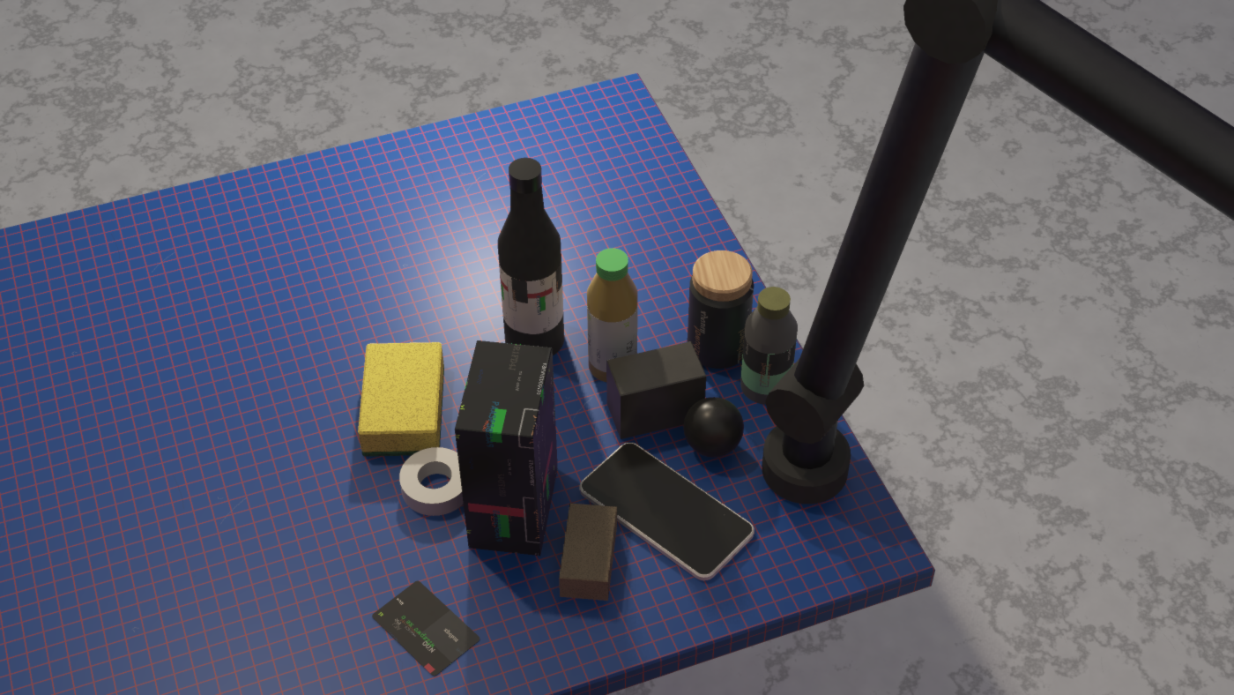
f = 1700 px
Say the depth of the card near [426, 628]. Give it in centimetres. Answer: ~149 cm.
I need to know which is nearer the camera, the box near [508, 446] or the spot at pixel [348, 426]. Answer: The box near [508, 446].
Find the depth of the ball near [713, 427]. Give it in centimetres. Answer: ~157 cm.
Is the spot at pixel [586, 191] or the spot at pixel [619, 489] the nearer one? Answer: The spot at pixel [619, 489].
If I'm looking through this camera, how far away is the spot at pixel [424, 459] (centimetres)? Answer: ~159 cm.
What's the range from the camera to the spot at pixel [744, 310] (centimetres)? Answer: ~163 cm.
What's the distance to the spot at pixel [633, 485] from the camera position (centimetres)? Answer: ~158 cm.
